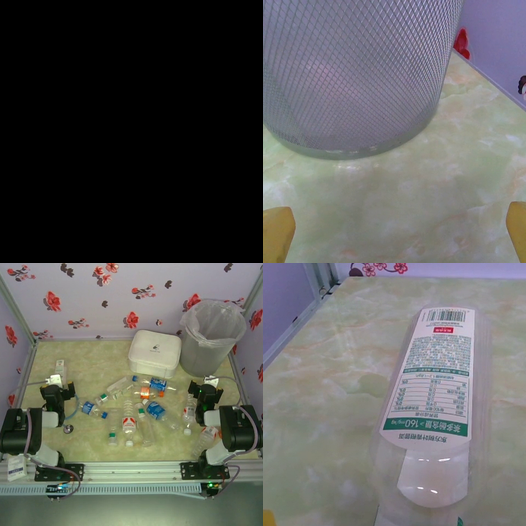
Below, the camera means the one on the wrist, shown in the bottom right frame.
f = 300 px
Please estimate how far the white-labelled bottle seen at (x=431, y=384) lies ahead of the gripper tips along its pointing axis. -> I'd say 7.6 centimetres.
